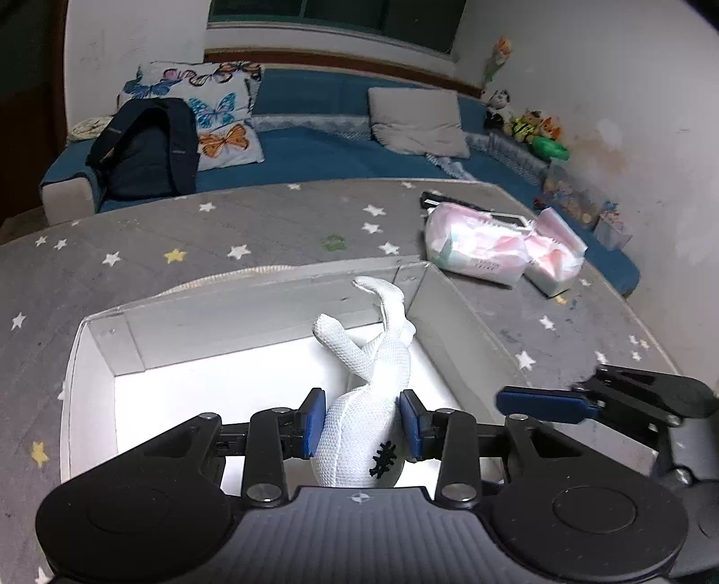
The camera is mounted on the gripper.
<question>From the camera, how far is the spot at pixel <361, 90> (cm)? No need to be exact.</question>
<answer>153 cm</answer>
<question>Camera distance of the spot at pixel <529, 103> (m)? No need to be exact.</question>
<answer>1.76 m</answer>
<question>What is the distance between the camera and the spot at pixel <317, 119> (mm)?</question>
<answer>1507 mm</answer>
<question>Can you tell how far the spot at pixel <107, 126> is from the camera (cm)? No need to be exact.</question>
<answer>64 cm</answer>
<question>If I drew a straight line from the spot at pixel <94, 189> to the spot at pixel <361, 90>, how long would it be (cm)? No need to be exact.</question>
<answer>142 cm</answer>
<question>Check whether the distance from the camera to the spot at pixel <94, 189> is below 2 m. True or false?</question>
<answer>true</answer>
